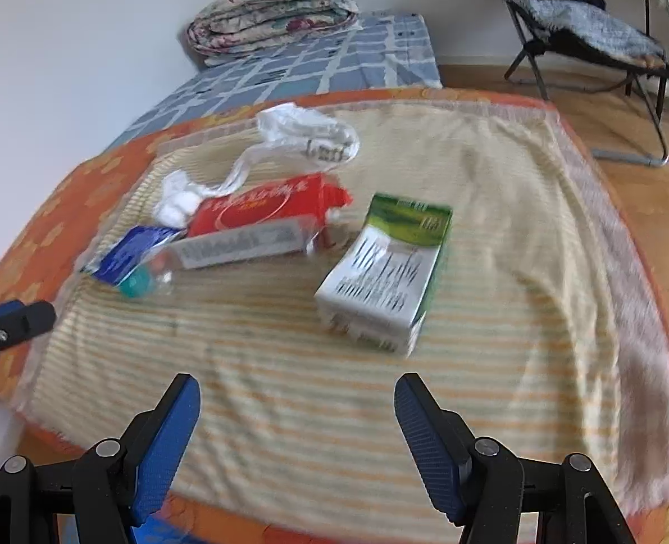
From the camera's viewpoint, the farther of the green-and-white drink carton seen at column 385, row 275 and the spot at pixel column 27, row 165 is the spot at pixel column 27, row 165.
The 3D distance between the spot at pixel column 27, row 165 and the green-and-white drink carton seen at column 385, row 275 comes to 99.4 cm.
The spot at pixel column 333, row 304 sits 21.0 cm from the camera.
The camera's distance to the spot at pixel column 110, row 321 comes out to 28.8 cm.
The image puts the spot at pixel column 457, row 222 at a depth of 28.5 cm.
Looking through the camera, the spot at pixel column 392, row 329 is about 19.9 cm away.
